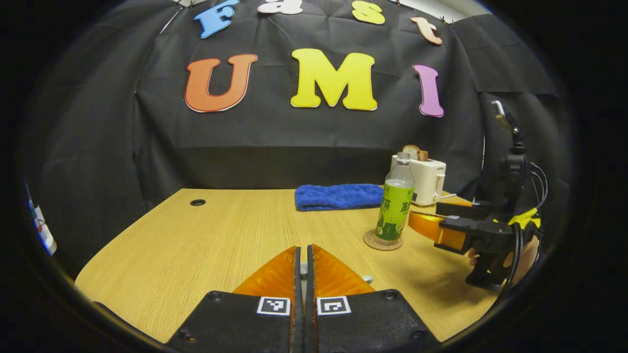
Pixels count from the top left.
<question>At what distance from the camera does pixel (x=148, y=180) appear? Write numbers in words.</question>
<answer>fifty-four centimetres</answer>
<question>Find the distance between pixel (x=234, y=179) and the camera. Write numbers in words.</question>
<answer>sixty-two centimetres</answer>
<question>What distance is pixel (x=396, y=225) from the camera at? Write numbers in words.</question>
<answer>thirty centimetres</answer>
<question>Give the range difference of pixel (x=290, y=48) relative to pixel (x=252, y=285). Write numbers in words.</question>
<answer>forty-seven centimetres</answer>
<question>Give me the direct distance from pixel (x=252, y=285) to pixel (x=174, y=198). Write numbers in words.</question>
<answer>sixty centimetres</answer>
<question>Depth of pixel (x=412, y=229) from the viewer? Write numbers in words.</question>
<answer>thirty-eight centimetres</answer>
<question>Can you tell if pixel (x=174, y=198) is more than 91 centimetres away from the camera? Answer yes or no.</question>
<answer>no</answer>
<question>So how far is pixel (x=290, y=48) from pixel (x=234, y=179)? Write numbers in words.</question>
<answer>sixty-two centimetres</answer>
